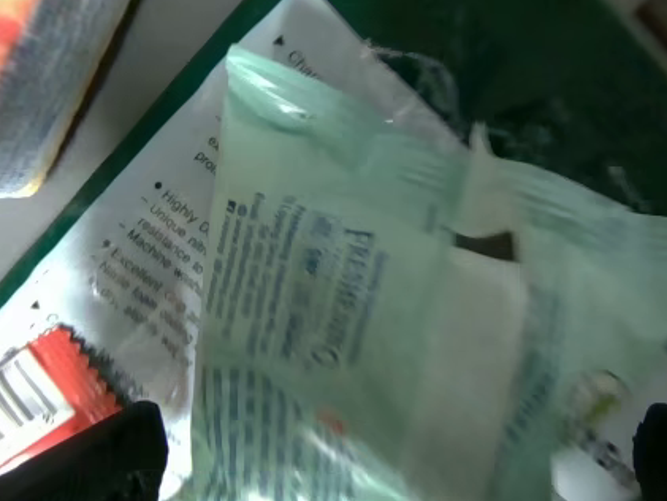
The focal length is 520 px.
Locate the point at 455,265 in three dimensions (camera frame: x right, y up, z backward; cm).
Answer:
(2.5, -0.3, -10.1)

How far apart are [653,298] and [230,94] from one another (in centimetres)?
9.7

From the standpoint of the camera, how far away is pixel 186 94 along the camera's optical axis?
0.340 ft

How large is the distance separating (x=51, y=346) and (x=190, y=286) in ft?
0.098

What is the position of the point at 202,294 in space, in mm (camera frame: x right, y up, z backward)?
(-26, -9, -108)

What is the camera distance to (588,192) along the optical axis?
0.101 metres

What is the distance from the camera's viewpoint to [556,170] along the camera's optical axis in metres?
0.101

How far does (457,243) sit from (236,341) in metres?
0.049

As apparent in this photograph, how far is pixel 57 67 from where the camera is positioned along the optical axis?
0.304 ft

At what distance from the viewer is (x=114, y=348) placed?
0.366ft

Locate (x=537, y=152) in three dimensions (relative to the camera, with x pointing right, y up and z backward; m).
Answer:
(0.042, 0.020, -0.101)

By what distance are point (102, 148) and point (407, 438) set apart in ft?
0.274

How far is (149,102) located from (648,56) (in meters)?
0.099

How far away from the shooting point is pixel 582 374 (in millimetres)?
103

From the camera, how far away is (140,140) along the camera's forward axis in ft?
0.346

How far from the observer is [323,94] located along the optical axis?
103 millimetres

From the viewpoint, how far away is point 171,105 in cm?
10.4

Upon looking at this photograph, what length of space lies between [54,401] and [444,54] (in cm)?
10.4
